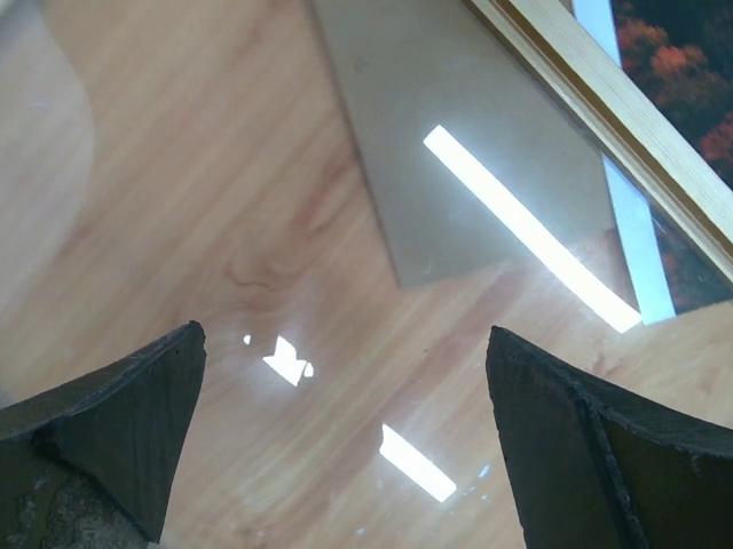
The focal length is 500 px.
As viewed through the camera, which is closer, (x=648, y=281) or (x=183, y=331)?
(x=183, y=331)

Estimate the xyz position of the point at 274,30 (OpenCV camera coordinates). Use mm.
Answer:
(-45, -118, 238)

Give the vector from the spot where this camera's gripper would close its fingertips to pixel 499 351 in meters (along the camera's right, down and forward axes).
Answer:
(0.044, 0.003, -0.011)

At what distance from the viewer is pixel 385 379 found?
247 millimetres

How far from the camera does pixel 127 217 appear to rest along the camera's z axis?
24.2 centimetres

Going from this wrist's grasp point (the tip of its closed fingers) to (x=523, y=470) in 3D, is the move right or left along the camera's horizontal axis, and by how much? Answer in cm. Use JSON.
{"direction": "right", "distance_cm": 4.5}

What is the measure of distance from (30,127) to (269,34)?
128 mm

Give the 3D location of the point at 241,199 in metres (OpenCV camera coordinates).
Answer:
(-0.062, -0.037, 0.242)

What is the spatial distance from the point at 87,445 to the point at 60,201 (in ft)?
0.671

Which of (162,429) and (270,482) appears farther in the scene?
(270,482)

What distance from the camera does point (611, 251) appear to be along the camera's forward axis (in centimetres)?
24.4

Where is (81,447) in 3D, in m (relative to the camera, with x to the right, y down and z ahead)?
(-0.046, 0.028, 0.078)

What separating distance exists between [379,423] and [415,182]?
4.76 inches

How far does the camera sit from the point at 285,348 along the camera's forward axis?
246mm

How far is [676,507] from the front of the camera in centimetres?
6.6

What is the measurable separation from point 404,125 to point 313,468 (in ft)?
0.578

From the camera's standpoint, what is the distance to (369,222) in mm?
243

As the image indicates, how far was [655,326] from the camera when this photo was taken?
0.246 m

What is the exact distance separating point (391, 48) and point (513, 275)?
12.3 cm

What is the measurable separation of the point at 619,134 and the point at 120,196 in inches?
9.29

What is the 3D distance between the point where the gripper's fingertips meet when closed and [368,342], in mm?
99

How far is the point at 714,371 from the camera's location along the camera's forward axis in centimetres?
24.8

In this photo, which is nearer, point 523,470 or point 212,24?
point 523,470

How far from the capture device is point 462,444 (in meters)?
0.249

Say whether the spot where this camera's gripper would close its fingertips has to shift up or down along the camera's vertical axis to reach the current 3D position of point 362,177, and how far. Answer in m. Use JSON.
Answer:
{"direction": "up", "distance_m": 0.066}
